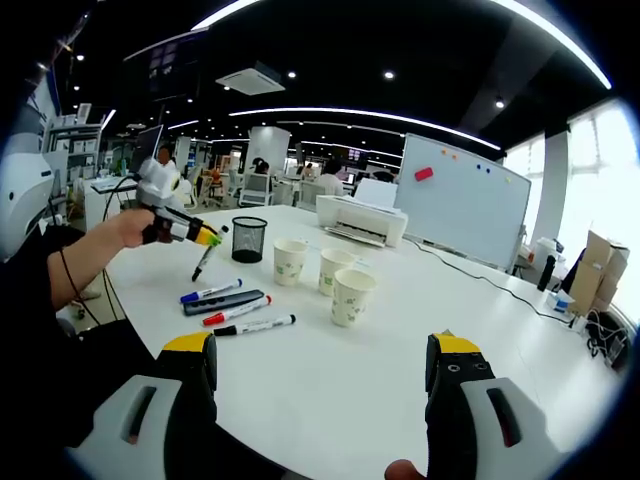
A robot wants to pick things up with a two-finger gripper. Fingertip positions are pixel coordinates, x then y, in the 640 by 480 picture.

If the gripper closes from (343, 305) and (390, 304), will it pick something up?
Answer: No

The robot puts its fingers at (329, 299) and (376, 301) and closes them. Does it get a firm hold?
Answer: Yes

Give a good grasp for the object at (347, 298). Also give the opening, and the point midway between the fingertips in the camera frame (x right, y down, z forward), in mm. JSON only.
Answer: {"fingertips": [[326, 286], [376, 300]], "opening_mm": 90, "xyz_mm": [52, 87, 350]}

